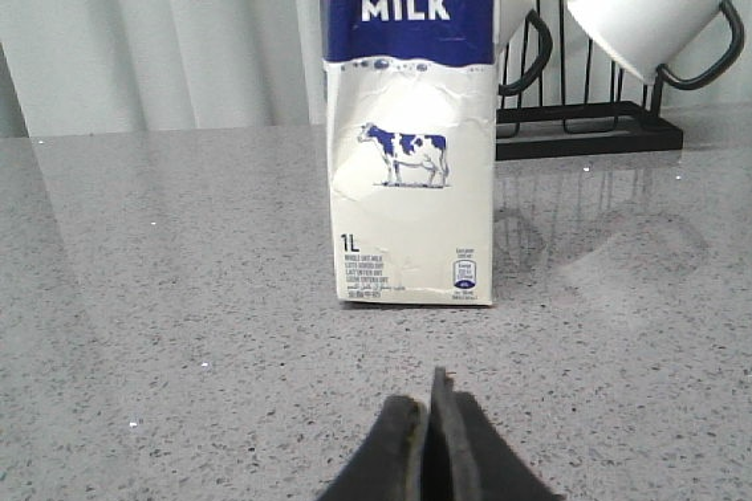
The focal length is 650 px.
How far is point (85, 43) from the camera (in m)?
0.66
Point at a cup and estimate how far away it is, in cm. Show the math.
Pixel: (641, 33)
Edges: (600, 45), (743, 45)
Span in the image = 743 - 600 = 143 px
True span ≈ 10.0 cm
Depth = focal length · true span / span in the image = 650 · 10.0 / 143 = 45.5 cm
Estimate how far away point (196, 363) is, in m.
0.28
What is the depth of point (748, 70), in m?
0.71
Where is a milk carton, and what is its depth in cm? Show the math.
Pixel: (407, 62)
Edges: (328, 152), (494, 152)
Span in the image = 494 - 328 = 166 px
True span ≈ 7.1 cm
Depth = focal length · true span / span in the image = 650 · 7.1 / 166 = 27.8 cm
